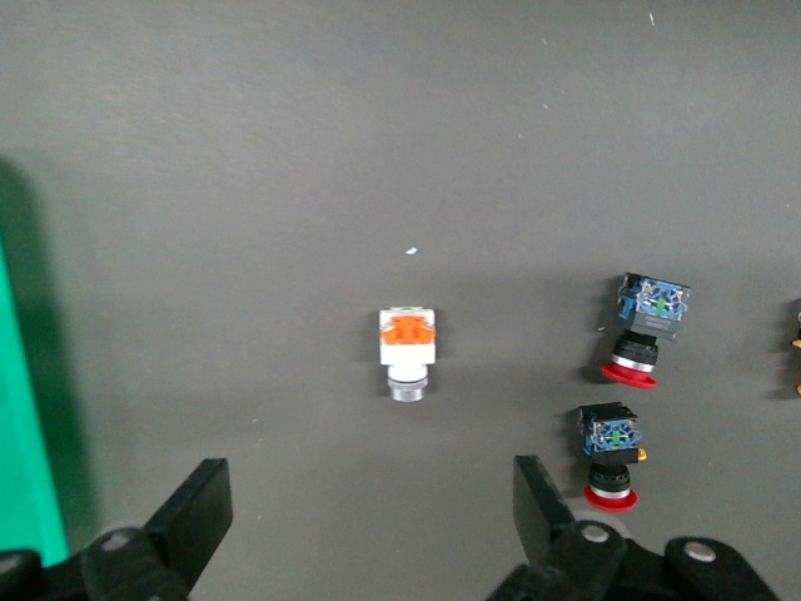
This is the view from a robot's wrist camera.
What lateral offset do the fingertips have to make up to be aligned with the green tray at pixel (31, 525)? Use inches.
Left: 11.3in

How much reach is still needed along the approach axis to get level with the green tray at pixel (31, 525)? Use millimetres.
208mm

